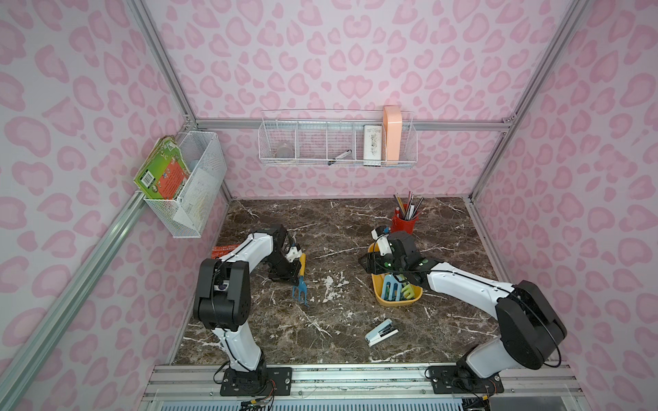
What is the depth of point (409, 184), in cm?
123.3
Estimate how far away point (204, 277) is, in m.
0.506
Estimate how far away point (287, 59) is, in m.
0.827
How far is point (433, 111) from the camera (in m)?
0.960
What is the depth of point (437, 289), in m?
0.622
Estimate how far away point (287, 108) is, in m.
0.946
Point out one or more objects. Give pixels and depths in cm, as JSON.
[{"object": "red pencil cup", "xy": [409, 225], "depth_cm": 105.0}, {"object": "pencils in cup", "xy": [409, 211], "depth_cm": 104.7}, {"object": "white mesh side basket", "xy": [191, 215], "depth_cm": 72.8}, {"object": "white patterned card box", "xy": [372, 134], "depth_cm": 93.2}, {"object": "white blue stapler", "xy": [382, 332], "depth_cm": 81.9}, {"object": "pink box on shelf", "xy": [392, 115], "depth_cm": 83.1}]
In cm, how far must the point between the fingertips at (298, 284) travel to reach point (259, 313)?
16.2
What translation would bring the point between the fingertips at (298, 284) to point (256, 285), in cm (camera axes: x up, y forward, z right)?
-1.6, 4.3, -16.1
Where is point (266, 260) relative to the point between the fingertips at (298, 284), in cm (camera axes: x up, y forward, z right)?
10.6, -13.6, -7.5
